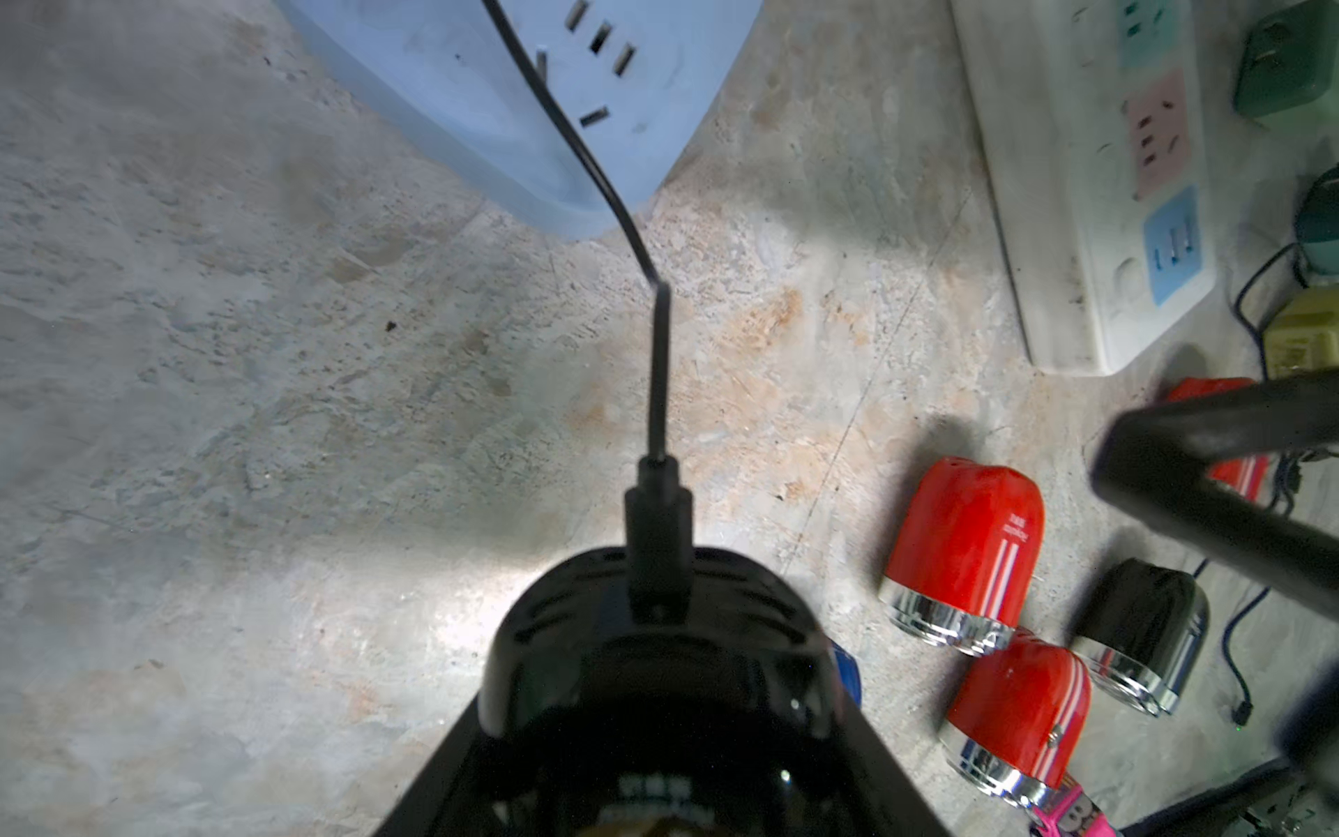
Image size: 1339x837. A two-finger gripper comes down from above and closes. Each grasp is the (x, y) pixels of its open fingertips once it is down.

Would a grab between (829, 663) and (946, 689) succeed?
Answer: No

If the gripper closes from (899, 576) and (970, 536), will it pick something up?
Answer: No

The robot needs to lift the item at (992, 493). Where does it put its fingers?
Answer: [[891, 647], [990, 444]]

